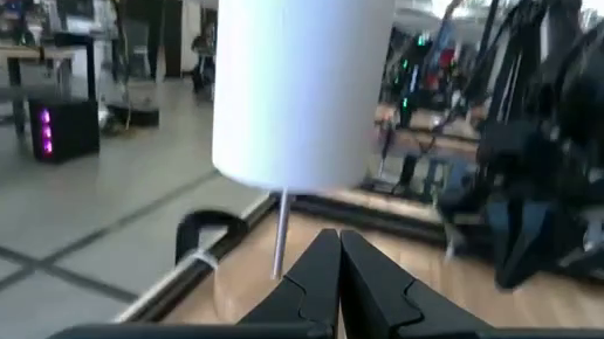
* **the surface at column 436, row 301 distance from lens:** 66 mm
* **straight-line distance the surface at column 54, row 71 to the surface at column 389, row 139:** 3647 mm
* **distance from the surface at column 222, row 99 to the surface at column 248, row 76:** 38 mm
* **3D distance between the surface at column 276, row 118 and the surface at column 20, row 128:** 4544 mm
